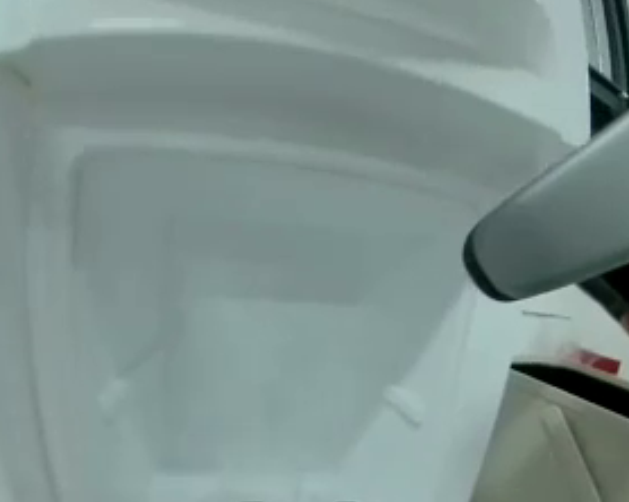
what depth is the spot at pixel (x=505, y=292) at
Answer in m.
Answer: About 0.084m.
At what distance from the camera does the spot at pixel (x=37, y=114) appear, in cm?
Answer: About 14.4cm.
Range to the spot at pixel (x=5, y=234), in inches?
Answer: About 5.1in.
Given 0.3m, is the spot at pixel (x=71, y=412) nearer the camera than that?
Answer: Yes.
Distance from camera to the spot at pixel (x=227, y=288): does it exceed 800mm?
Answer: No.
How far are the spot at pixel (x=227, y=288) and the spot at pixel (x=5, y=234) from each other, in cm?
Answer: About 21.0cm.
